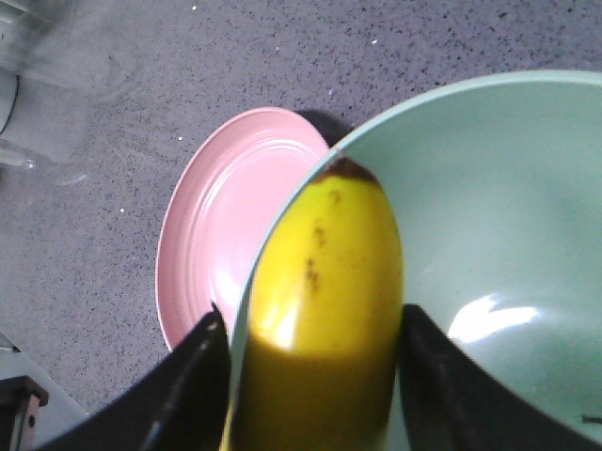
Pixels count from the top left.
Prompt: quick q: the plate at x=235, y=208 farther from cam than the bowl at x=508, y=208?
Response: Yes.

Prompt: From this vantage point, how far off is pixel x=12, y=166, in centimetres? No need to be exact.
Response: 87

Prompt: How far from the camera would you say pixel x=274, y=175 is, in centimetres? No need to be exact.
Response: 34

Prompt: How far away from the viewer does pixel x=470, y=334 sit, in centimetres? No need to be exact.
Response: 21

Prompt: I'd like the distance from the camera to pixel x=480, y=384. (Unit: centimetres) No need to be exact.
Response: 8

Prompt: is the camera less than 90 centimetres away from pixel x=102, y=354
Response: Yes.

